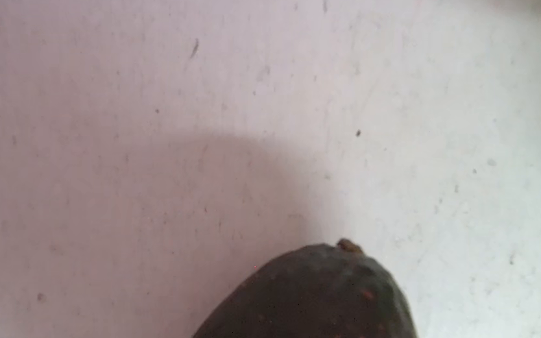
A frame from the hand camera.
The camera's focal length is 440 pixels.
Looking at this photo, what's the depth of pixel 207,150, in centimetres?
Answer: approximately 10.6 centimetres
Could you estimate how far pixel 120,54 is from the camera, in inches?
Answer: approximately 3.9 inches
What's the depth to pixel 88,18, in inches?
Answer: approximately 3.8 inches
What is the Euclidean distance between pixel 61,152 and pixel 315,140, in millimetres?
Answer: approximately 60 millimetres
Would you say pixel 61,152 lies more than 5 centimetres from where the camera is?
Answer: yes
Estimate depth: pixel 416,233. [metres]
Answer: approximately 0.122 metres
